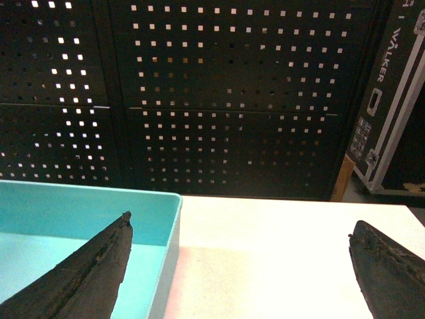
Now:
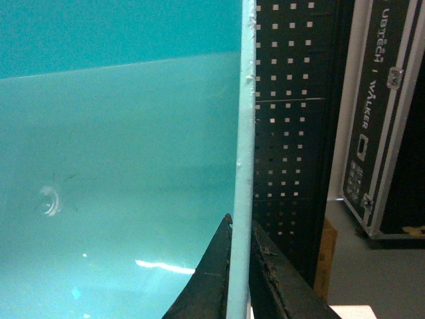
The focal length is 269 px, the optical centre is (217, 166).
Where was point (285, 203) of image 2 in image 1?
[313, 119]
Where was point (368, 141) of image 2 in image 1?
[381, 95]
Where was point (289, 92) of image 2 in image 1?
out of view
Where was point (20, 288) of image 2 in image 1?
out of view
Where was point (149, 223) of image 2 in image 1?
out of view
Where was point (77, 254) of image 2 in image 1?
out of view
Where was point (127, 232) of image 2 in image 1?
out of view
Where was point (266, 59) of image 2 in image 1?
out of view
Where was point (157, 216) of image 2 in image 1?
out of view
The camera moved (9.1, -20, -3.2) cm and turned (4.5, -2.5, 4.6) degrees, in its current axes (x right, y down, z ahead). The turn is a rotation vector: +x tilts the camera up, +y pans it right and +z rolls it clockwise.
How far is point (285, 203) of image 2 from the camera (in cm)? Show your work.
In image 1: (313, 119)
Lens distortion: small
Corrected for the turn = (313, 119) rotated by (-4.5, 2.5, -4.6) degrees = (322, 132)
Parallax in y = 132 - 203 = -71 px
Pixels from centre = 132 - 166 = -34 px
Depth = (focal length * move down - pixels from centre * move ahead) / parallax = (269 * (-20) - (-34) * (-3.2)) / (-71) = (-5380 - 108.8) / (-71) = -5488.8 / (-71) = 77.3 cm
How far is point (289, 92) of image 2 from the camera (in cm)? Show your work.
In image 1: out of view, so can't triangulate
Estimated depth ≈ 63.7 cm
